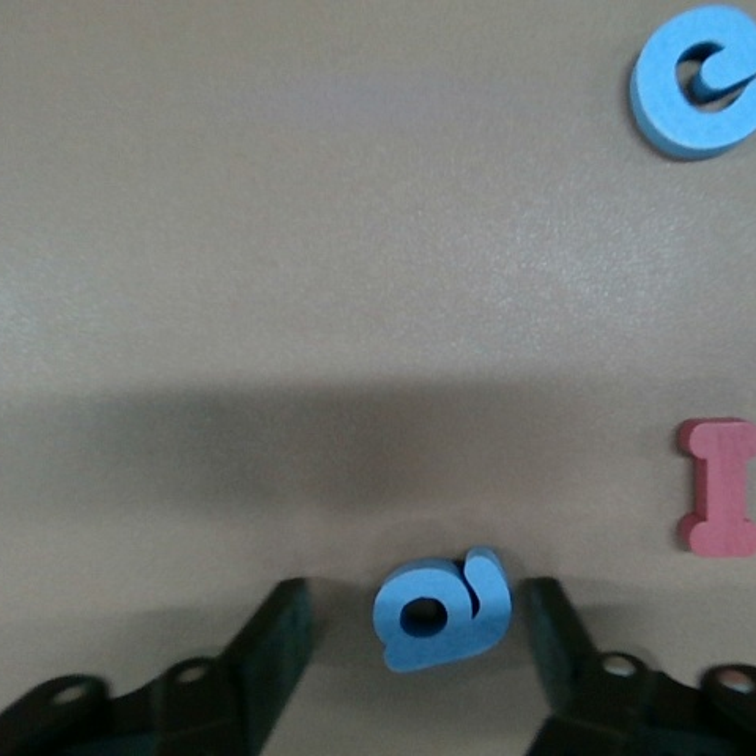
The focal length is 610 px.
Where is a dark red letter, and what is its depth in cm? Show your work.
Location: (720, 484)
Edges: (720, 418), (720, 556)
Size in the image = 556 − 418 = 138 px
Physical size ≈ 3.2 cm
Distance = focal length × physical size ÷ size in the image = 610 × 3.2 ÷ 138 = 14.1 cm
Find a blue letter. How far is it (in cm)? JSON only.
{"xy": [443, 608], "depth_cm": 14.8}
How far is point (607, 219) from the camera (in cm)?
14.4
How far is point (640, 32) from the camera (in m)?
0.142
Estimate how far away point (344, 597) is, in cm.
14.8
